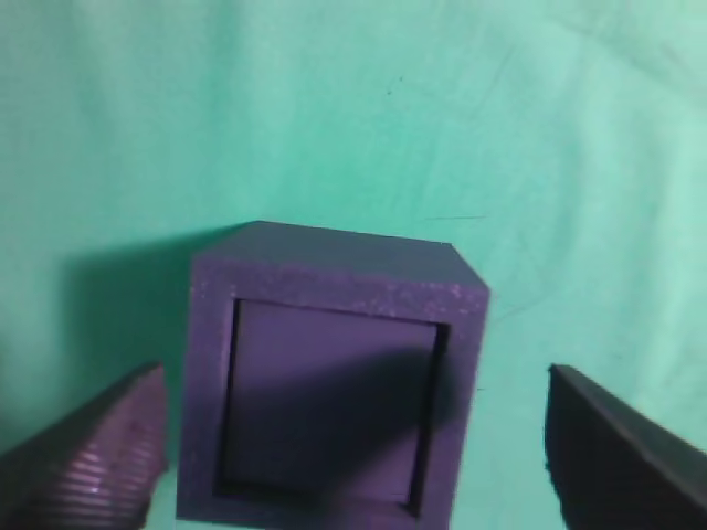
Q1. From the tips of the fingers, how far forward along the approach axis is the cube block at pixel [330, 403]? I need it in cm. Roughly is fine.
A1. 3 centimetres from the fingertips.

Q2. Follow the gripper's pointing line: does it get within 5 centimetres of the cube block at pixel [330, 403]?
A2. Yes

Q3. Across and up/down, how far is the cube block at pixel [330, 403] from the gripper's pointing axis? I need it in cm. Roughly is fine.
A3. Shift 1 centimetre to the left and 4 centimetres down.

